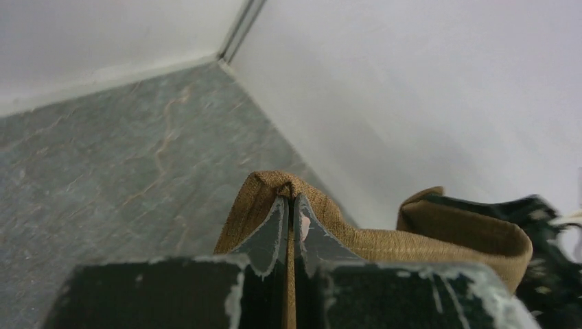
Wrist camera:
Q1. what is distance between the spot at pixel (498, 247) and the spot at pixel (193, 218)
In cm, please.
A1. 39.9cm

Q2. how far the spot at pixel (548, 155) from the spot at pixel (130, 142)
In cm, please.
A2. 65.2cm

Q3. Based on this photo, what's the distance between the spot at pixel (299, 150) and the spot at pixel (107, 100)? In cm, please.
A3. 37.9cm

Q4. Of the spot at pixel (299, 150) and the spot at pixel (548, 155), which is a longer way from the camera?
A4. the spot at pixel (299, 150)

